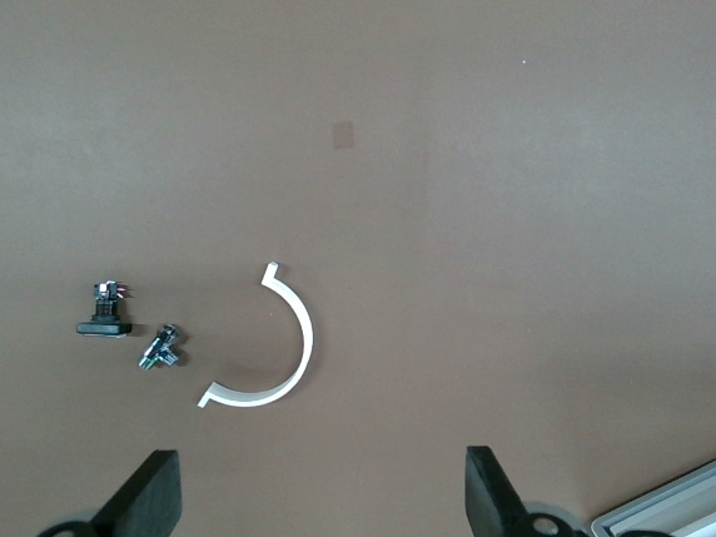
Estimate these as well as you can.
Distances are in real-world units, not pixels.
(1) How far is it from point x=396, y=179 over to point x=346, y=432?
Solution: approx. 31cm
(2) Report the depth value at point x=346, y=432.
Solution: approx. 59cm
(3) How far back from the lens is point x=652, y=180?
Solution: approx. 54cm
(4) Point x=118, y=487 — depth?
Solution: approx. 61cm
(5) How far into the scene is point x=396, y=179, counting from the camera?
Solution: approx. 55cm
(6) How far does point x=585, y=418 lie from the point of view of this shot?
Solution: approx. 58cm
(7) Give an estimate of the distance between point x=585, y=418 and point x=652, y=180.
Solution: approx. 29cm
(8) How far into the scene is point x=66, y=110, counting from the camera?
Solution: approx. 55cm
